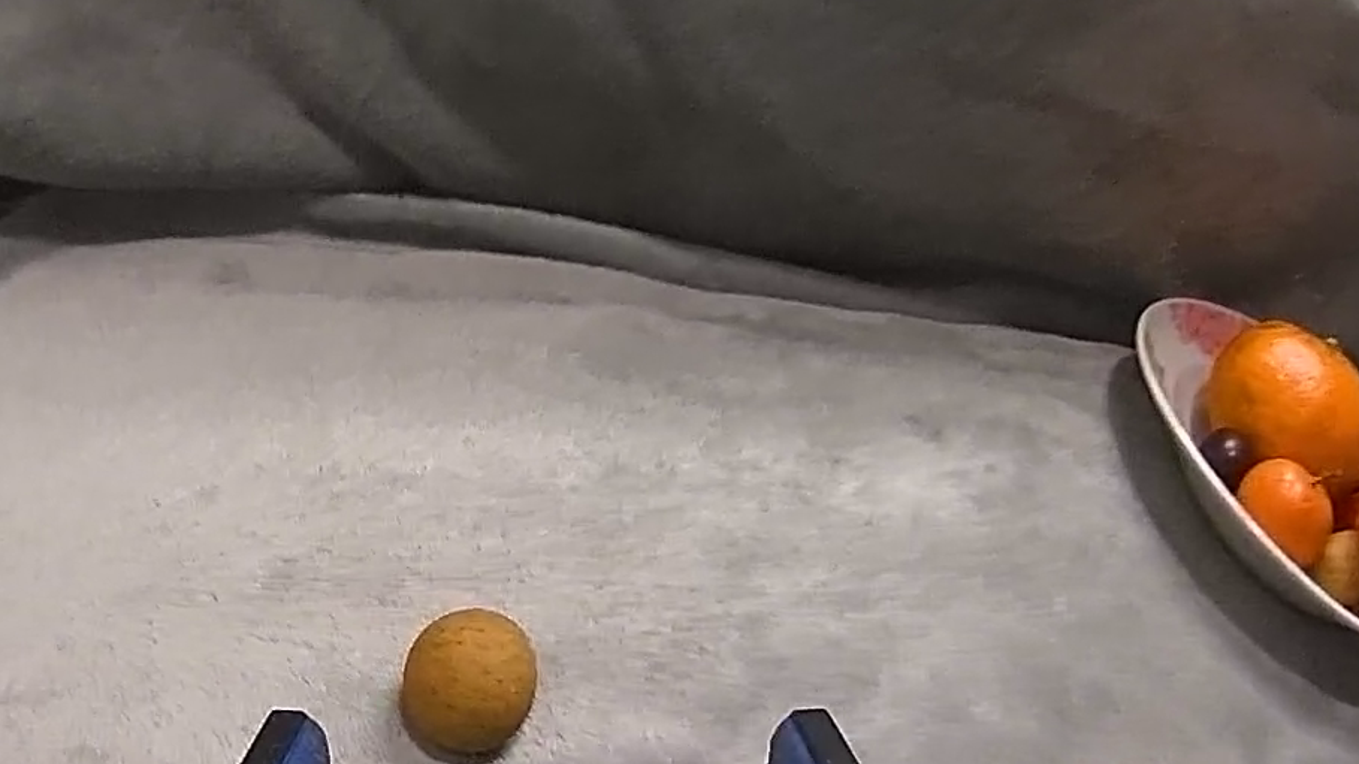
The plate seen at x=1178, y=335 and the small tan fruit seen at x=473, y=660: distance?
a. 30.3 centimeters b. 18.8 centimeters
a. 30.3 centimeters
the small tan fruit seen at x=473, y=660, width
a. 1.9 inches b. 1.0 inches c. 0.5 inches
b. 1.0 inches
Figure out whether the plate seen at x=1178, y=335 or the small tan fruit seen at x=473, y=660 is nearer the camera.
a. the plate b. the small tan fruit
b. the small tan fruit
